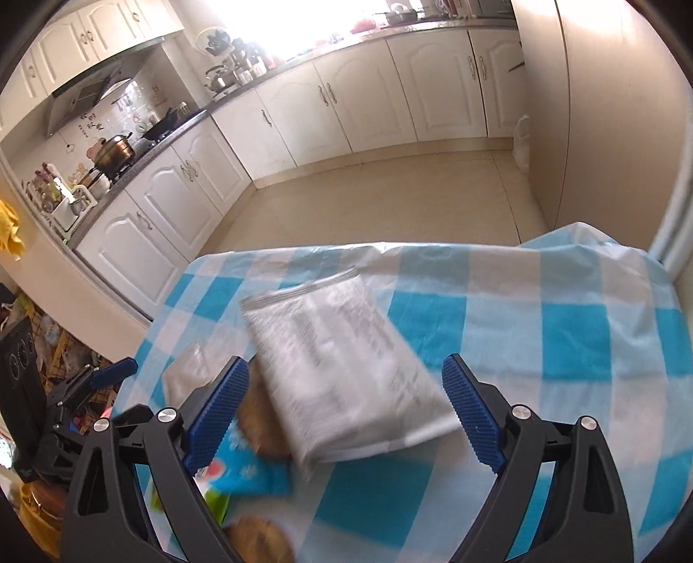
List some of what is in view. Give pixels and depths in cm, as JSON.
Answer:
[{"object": "snack bag", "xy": [243, 468], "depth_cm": 13.7}, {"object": "brown round cracker", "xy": [260, 429], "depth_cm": 13.8}, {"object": "large silver-white bag", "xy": [342, 368], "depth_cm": 14.6}]

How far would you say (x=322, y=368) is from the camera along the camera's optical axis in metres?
0.15

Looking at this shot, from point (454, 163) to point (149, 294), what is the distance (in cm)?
178.8

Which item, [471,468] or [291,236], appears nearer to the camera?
[471,468]

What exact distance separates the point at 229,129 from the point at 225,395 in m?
1.94

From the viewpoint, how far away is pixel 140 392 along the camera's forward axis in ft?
0.74

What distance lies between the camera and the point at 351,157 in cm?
152.8

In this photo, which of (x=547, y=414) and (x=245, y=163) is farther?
(x=245, y=163)

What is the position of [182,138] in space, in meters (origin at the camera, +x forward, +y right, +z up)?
(1.217, -1.022, 0.911)

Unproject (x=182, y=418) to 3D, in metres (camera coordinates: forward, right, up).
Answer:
(0.064, -0.052, -0.041)

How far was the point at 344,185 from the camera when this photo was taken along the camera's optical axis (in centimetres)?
146.3

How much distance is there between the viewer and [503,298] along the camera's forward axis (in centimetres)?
16.1

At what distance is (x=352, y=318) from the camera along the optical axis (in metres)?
0.17

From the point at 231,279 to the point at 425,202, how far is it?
3.457 feet

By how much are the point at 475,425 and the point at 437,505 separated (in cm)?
7.5

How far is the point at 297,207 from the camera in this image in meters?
1.49

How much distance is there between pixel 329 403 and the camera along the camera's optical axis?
0.13 m

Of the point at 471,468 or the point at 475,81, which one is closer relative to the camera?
the point at 471,468
